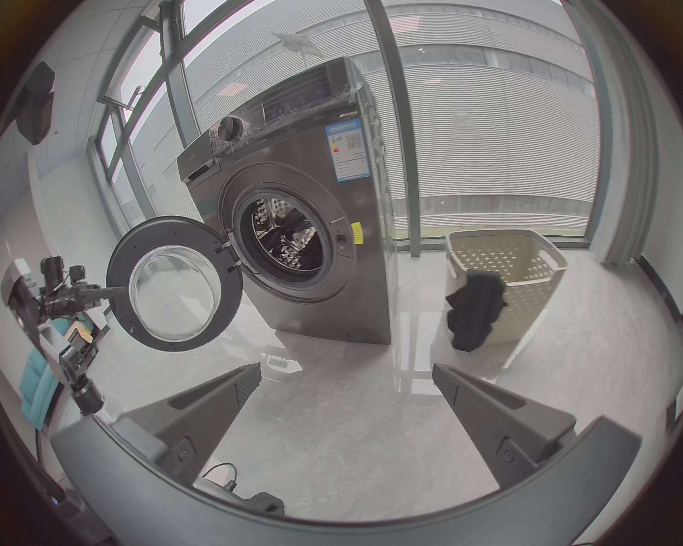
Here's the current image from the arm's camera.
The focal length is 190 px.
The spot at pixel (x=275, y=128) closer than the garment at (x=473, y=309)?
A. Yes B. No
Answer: A.
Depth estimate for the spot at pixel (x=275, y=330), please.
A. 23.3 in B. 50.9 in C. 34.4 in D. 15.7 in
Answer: C.
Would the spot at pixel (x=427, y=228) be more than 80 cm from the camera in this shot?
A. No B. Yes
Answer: B.
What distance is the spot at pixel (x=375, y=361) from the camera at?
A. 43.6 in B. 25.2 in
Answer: B.
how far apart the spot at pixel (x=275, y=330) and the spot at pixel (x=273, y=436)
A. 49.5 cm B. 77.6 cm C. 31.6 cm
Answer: A.
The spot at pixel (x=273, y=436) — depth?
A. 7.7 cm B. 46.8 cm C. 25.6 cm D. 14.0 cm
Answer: B.
